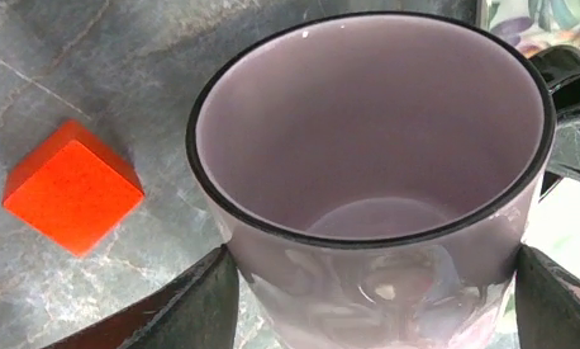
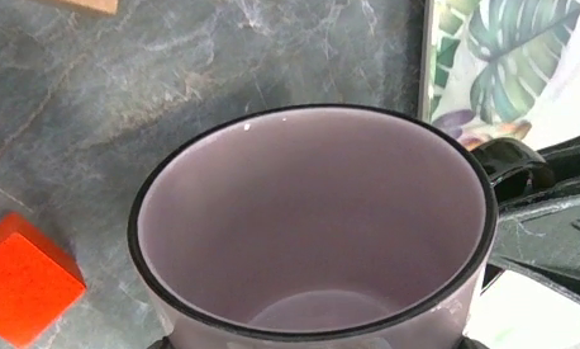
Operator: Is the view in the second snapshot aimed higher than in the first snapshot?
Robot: yes
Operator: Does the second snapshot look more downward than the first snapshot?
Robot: no
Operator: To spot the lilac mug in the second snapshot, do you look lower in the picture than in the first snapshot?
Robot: yes
